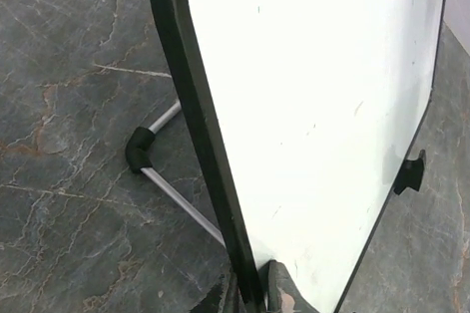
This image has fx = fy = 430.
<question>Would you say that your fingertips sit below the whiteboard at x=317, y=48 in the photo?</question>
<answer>yes</answer>
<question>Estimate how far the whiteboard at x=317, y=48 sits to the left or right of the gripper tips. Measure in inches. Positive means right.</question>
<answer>0.8</answer>
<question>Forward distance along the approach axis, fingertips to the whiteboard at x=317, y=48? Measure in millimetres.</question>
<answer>44</answer>
